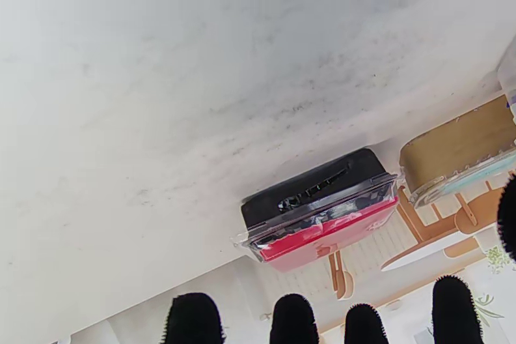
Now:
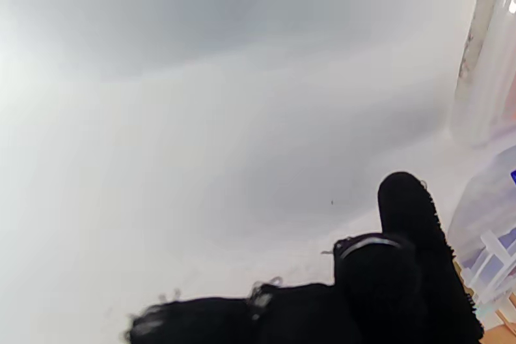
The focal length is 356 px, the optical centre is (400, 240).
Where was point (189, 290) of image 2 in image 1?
[192, 61]
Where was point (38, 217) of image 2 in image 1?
out of view
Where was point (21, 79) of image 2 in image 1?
out of view
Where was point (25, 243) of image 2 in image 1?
out of view
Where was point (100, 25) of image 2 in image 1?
out of view
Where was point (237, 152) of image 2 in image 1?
out of view
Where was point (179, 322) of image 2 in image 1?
on the gripper
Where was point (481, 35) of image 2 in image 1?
out of view
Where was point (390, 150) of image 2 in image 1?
out of view
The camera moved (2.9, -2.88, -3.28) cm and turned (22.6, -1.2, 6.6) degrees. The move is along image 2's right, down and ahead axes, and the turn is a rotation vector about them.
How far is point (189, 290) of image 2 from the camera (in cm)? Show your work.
In image 1: (192, 61)
Lens distortion: small
Corrected for the turn = (192, 61) rotated by (-22.6, 1.2, -6.6) degrees = (211, 237)
Parallax in y = 237 − 290 = -53 px
Pixels from centre = 237 − 240 = -3 px
Depth = (focal length × move down − pixels from centre × move ahead) ÷ parallax = (356 × (-2.88) − (-3) × (-3.28)) ÷ (-53) = (-1025.28 − 9.84) ÷ (-53) = -1035.12 ÷ (-53) = 19.5 cm
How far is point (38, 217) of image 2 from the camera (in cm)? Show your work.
In image 1: out of view, so can't triangulate
Depth ≈ 11.6 cm
